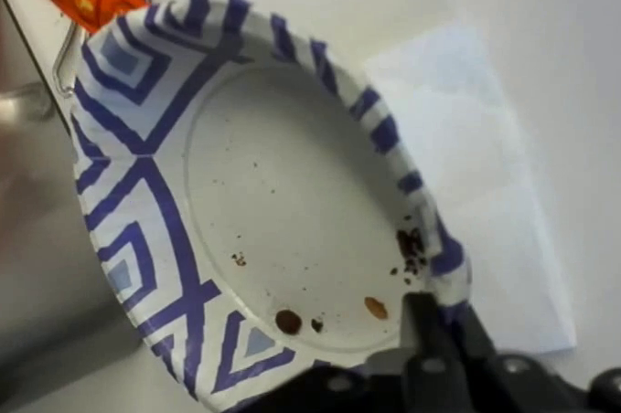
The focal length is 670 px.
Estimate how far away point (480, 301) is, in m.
0.26
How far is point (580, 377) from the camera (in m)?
0.25
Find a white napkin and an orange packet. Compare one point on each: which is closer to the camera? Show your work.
White napkin: at (433, 78), depth ≈ 24.8 cm
Orange packet: at (100, 0), depth ≈ 30.5 cm
Compare the depths: 24.8 < 30.5
Answer: white napkin
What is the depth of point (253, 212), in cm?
24.2
